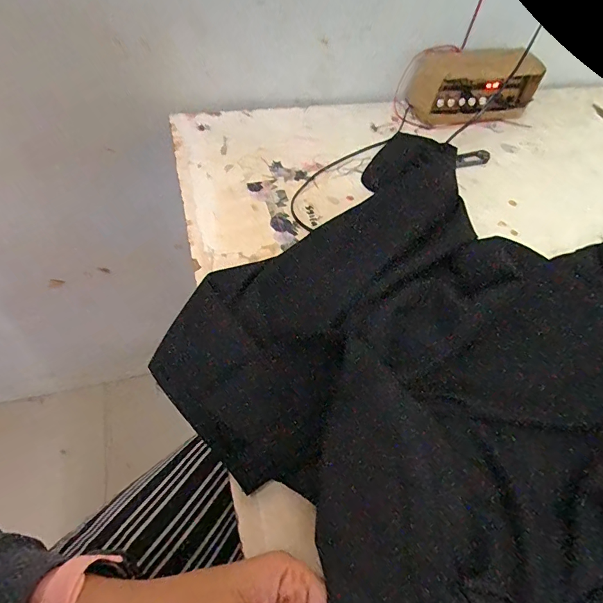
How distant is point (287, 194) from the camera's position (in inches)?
20.65

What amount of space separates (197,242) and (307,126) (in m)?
0.268

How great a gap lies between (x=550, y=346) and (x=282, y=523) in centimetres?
29.1

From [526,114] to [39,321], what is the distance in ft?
3.400

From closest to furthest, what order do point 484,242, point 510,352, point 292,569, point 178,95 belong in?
point 292,569, point 510,352, point 484,242, point 178,95

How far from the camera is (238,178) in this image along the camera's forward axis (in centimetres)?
53.3

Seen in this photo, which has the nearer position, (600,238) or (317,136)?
(600,238)

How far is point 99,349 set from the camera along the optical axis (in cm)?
106.7

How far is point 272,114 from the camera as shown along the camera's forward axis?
616 millimetres

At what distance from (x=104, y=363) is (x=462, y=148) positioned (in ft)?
3.238

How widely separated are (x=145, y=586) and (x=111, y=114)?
2.446ft

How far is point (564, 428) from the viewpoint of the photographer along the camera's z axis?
35.5 cm

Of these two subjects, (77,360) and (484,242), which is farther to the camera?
(77,360)

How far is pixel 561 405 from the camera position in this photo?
1.202 ft

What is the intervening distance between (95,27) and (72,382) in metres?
0.896

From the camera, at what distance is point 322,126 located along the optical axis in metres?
0.613

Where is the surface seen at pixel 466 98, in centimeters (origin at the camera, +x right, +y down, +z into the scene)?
(24.9, -30.7, 63.1)

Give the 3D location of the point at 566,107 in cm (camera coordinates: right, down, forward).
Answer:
(44.9, -32.9, 70.8)

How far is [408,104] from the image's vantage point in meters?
0.654

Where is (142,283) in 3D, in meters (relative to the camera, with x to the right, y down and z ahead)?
(-0.372, -0.041, 0.974)

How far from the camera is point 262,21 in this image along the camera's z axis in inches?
21.51

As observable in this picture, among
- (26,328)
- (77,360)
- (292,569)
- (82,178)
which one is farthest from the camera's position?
(77,360)

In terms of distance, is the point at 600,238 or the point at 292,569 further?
the point at 600,238
